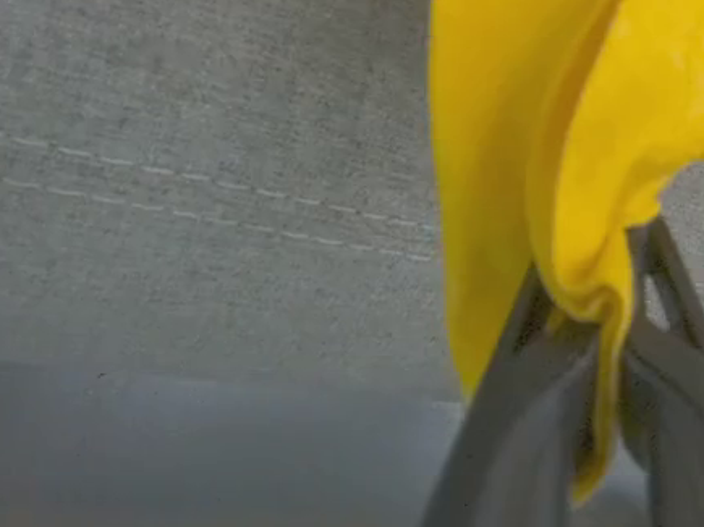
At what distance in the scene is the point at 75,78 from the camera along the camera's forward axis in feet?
0.48

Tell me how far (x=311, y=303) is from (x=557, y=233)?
93 mm

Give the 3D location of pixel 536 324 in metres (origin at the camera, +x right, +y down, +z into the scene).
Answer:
(0.020, 0.007, 0.088)

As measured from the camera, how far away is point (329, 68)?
15.9cm

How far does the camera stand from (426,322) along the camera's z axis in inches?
7.14

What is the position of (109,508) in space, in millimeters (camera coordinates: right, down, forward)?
(-119, 124, 467)

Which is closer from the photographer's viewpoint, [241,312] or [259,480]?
[241,312]

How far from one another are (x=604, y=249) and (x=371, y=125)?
8.5 cm

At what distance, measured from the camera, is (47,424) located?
17.87 inches

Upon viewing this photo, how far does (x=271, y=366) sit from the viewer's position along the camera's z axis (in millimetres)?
184

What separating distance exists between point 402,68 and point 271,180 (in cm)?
3.4

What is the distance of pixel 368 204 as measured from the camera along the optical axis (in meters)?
0.17

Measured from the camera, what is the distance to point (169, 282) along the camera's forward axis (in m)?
0.17

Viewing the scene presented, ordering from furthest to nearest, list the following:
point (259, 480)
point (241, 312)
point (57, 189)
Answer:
point (259, 480) > point (241, 312) > point (57, 189)

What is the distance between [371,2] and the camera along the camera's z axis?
0.16m

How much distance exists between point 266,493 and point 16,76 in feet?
1.27

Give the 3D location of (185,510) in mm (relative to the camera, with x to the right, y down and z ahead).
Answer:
(-85, 131, 480)

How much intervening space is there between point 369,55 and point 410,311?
56mm

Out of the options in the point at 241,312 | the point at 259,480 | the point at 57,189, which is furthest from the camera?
the point at 259,480

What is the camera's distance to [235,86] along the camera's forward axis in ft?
0.51

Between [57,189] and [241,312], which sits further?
[241,312]

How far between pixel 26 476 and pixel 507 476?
427mm
